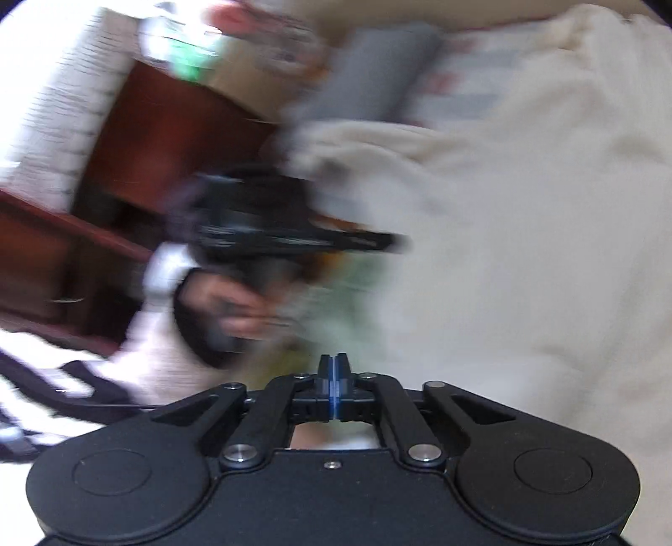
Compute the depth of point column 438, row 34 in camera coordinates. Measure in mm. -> Depth: 480 mm.
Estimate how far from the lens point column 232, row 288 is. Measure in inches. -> I'd say 10.7 in.
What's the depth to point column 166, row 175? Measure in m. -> Looks like 0.716 m.
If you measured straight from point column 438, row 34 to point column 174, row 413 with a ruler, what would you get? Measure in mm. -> They're about 770 mm apart.
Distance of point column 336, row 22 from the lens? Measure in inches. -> It's about 25.2 in away.
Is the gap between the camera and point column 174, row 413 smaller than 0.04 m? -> No
